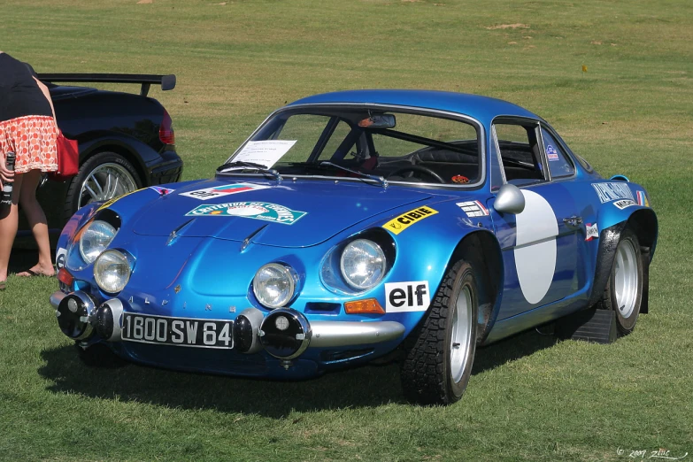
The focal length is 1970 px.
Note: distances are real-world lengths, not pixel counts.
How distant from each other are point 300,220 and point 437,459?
158 cm

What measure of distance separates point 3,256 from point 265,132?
2.91 metres

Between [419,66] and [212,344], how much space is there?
55.9 meters

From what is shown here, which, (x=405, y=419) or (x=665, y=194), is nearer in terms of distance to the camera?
(x=405, y=419)

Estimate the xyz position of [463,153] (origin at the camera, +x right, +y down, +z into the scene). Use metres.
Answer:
(0.63, -0.42, 10.62)

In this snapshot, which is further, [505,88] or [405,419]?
[505,88]

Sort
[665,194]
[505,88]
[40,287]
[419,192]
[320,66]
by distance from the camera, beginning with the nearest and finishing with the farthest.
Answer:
1. [419,192]
2. [40,287]
3. [665,194]
4. [505,88]
5. [320,66]

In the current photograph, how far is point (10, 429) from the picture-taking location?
26.3 ft

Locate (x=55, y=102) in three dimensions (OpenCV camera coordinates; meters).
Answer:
(-2.17, -0.96, 14.72)

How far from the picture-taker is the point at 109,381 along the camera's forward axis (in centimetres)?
947

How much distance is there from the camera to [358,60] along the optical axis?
219 feet

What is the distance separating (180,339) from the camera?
803 centimetres

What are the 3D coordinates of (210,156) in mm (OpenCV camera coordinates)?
(-1925, -1056, 27863)

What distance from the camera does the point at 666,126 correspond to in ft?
131

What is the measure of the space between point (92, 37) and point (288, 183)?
64.9 meters

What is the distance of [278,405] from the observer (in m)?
8.88

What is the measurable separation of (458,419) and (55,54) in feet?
184

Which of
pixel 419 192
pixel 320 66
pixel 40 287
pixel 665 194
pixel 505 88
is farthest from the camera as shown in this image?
pixel 320 66

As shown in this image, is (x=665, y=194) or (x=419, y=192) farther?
(x=665, y=194)

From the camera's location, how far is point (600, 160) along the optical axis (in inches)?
1160

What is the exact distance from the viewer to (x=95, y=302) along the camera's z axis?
8543 millimetres

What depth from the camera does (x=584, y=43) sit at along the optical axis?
76.5m

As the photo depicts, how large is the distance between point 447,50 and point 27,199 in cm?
6037
